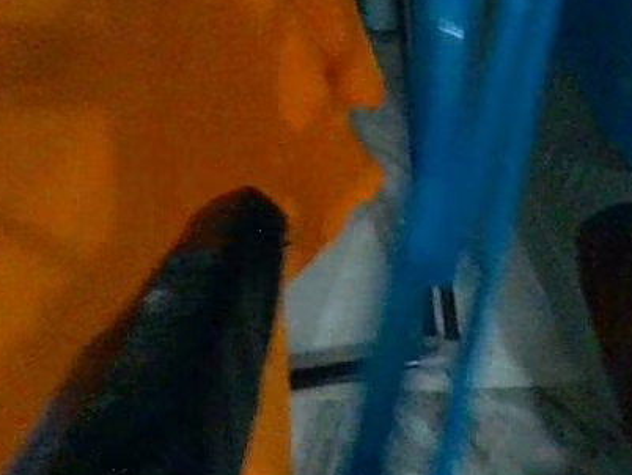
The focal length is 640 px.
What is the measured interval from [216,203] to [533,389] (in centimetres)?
80.8

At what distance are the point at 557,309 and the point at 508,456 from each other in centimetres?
20.3

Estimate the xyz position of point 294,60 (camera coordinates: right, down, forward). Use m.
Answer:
(-0.008, -0.075, 0.268)

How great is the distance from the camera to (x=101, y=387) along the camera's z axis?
2.51 inches

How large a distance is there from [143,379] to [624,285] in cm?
6.3

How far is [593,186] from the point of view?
53.2cm

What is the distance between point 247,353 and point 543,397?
2.664 ft

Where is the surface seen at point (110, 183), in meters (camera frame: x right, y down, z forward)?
(-0.061, -0.017, 0.198)

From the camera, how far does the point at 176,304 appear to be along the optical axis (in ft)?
0.236

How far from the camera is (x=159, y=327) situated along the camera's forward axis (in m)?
0.069

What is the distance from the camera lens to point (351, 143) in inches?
12.41

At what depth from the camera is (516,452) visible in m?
0.775

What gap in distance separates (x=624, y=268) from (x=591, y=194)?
0.496m

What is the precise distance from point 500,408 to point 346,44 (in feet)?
2.071

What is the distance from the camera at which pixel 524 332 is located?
865 millimetres

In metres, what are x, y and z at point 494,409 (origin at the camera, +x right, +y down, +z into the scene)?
(0.232, 0.222, 0.809)

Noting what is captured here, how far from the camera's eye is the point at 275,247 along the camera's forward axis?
0.101m

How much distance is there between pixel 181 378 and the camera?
0.065 metres
